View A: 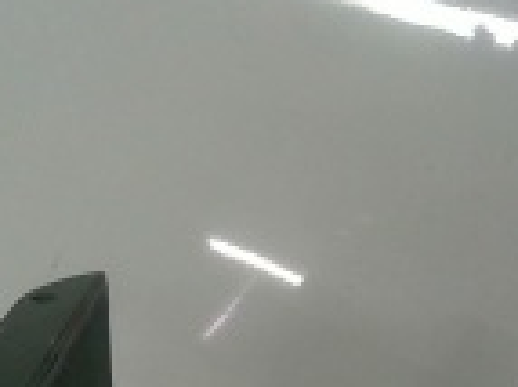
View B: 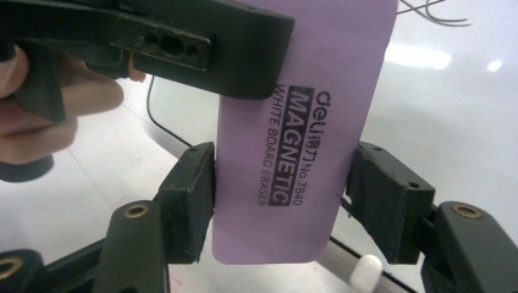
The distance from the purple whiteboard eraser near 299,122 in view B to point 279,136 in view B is 0.008 metres.
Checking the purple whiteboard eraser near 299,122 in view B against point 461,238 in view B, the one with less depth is point 461,238 in view B.
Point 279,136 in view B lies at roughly 0.085 metres from the camera.
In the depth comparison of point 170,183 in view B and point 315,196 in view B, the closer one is point 170,183 in view B.
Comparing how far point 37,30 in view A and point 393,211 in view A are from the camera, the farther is point 37,30 in view A.
